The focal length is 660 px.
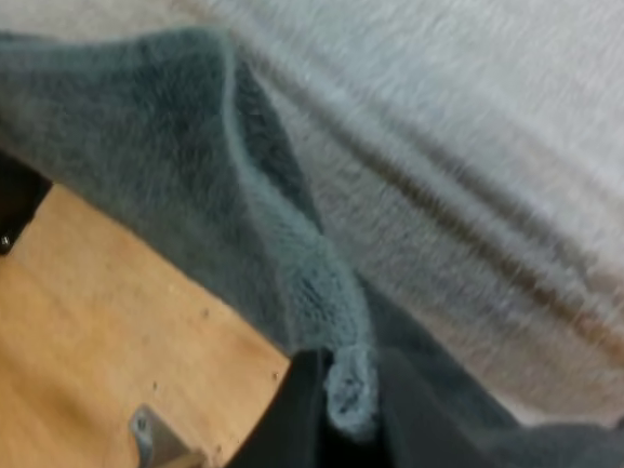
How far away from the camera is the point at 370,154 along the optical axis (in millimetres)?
454

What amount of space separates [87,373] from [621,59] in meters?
0.418

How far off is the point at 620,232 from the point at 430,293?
11.8 centimetres

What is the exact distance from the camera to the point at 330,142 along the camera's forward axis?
0.470m

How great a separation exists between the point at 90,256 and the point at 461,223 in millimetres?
276

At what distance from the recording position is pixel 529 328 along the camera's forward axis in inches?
16.04

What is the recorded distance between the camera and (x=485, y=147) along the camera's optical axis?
0.434 meters

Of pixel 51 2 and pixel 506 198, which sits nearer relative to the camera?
pixel 506 198

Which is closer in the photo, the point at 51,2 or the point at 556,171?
the point at 556,171

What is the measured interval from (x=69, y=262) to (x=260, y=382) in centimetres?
18.4

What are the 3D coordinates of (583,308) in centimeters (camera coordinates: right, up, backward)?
(16.2, -4.5, -39.5)

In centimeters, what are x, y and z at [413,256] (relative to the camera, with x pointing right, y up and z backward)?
(6.8, -1.5, -43.8)

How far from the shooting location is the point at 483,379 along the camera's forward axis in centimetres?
41.2

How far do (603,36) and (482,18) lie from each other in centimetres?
7.7

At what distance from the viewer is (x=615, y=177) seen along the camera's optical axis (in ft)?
1.298

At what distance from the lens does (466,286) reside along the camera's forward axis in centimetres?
42.4

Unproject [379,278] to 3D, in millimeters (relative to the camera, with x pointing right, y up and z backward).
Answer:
(45, -30, -443)

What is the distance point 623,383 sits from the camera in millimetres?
381

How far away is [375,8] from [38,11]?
306 mm

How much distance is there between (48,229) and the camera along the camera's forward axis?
1.693ft
